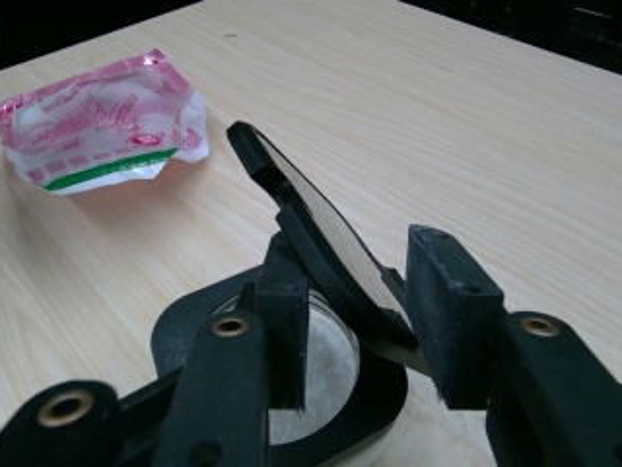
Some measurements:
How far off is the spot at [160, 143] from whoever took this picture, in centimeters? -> 28.5 centimeters
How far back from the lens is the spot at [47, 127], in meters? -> 0.334 meters
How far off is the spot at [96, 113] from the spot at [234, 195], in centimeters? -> 13.3 centimeters
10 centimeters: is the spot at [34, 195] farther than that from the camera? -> yes
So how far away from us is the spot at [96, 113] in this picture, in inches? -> 13.2 inches
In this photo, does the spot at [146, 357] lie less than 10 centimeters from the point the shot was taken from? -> no
